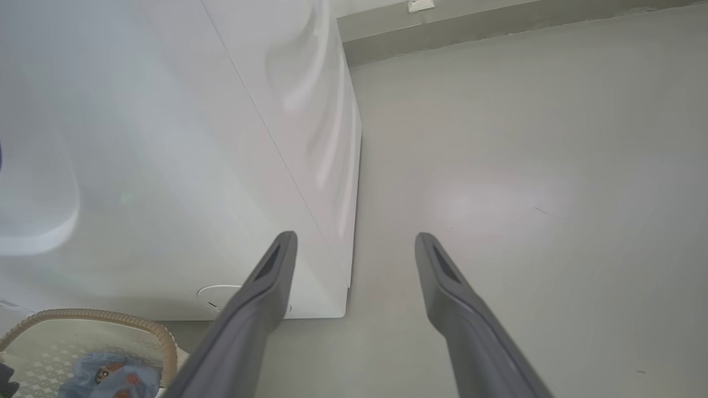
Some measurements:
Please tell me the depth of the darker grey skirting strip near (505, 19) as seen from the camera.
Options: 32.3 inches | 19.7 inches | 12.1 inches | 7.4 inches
32.3 inches
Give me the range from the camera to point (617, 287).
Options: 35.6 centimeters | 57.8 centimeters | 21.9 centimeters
35.6 centimeters
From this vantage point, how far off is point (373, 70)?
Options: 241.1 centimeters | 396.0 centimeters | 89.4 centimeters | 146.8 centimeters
89.4 centimeters
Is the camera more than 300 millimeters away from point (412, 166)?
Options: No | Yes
Yes
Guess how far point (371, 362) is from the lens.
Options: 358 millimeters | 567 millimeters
358 millimeters
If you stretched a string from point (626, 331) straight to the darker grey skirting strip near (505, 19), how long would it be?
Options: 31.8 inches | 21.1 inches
31.8 inches
